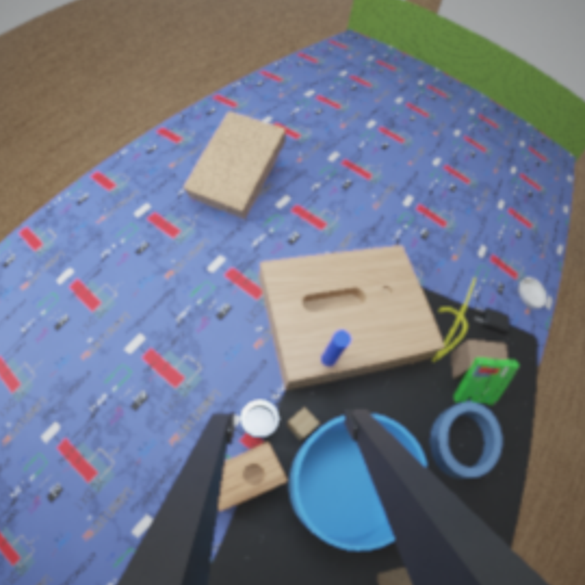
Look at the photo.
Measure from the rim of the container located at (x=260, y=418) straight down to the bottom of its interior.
17 mm.
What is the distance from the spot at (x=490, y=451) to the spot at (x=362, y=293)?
277 mm.
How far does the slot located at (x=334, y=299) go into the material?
20 mm.
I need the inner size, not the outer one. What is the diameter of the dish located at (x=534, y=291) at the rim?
54 mm.
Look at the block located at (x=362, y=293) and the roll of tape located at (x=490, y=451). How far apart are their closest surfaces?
77 mm.
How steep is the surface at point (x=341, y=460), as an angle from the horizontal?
0 deg.
